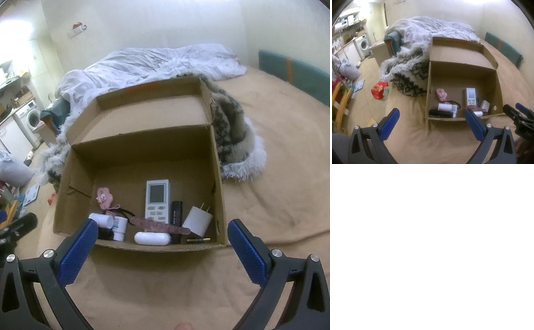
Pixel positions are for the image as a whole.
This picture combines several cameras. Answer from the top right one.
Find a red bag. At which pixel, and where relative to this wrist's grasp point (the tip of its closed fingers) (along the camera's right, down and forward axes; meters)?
[379,89], offset (-0.660, 0.016, 0.684)

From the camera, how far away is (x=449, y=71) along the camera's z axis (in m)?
0.296

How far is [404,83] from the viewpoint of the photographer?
318 millimetres

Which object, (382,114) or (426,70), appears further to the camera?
(382,114)

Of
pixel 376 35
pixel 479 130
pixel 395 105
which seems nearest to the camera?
pixel 479 130

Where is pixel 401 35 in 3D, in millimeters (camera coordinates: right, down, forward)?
(-226, -369, 451)

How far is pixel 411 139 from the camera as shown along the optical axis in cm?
21.3

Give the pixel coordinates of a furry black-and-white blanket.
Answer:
[407, 70]

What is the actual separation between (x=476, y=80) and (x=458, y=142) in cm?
28.6

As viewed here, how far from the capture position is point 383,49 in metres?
0.623

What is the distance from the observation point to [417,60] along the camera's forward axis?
1.011ft

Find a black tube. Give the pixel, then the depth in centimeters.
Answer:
(440, 113), 25.8 centimeters

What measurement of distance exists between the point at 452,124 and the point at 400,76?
27.4 centimetres

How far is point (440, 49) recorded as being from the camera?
31.8 centimetres

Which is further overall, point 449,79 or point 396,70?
point 449,79

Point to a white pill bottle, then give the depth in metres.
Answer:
[447, 107], 0.255 metres

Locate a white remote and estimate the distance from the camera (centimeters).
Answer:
(470, 96), 28.5 centimeters

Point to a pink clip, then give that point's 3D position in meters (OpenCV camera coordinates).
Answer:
(441,93), at (0.036, 0.028, 0.295)

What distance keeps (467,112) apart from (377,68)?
65.29 inches

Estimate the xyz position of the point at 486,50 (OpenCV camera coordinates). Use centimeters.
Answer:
(28.6, -18.8, 30.6)

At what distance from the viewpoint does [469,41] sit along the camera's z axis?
33.3 centimetres

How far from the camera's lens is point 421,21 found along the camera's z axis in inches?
38.87

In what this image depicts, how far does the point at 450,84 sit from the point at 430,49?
6.57 inches
